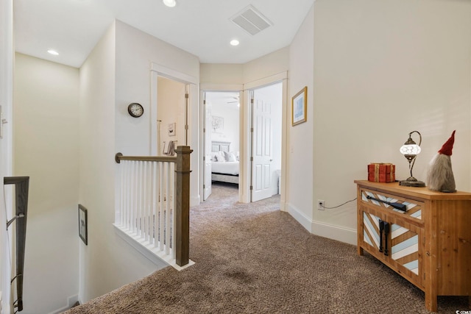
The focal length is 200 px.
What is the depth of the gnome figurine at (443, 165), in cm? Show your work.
Endpoints: (453, 130), (453, 192)
Real size ≈ 39.1 cm
Size in the image = 192 - 130 = 62 px
Depth = focal length * real size / size in the image = 200 * 39.1 / 62 = 126.1 cm
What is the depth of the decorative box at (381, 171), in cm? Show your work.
Endpoints: (367, 172), (395, 172)
Real size ≈ 23.7 cm
Size in the image = 395 - 367 = 28 px
Depth = focal length * real size / size in the image = 200 * 23.7 / 28 = 169.3 cm
